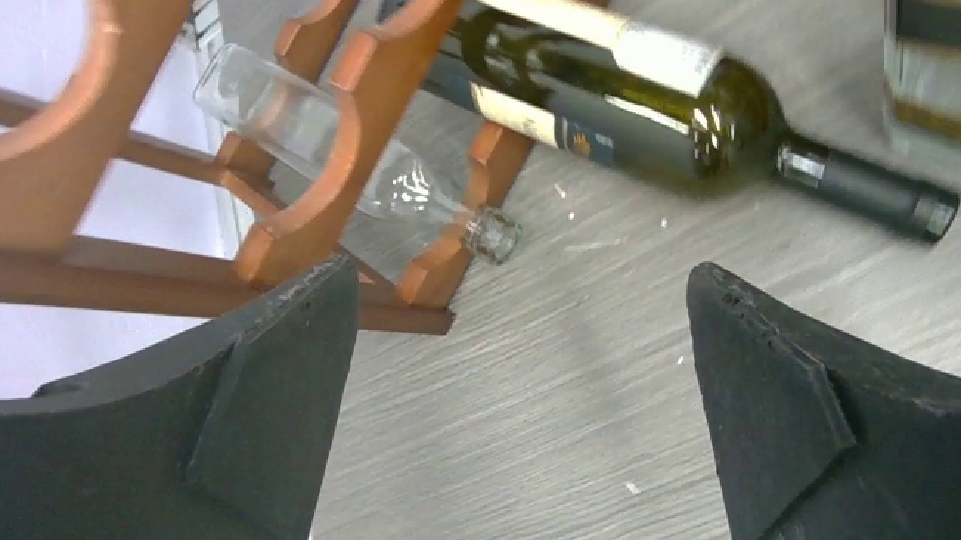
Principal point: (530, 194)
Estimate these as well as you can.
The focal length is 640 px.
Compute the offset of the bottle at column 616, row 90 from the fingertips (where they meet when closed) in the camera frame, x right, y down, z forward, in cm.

[4.2, -6.5, 14.3]

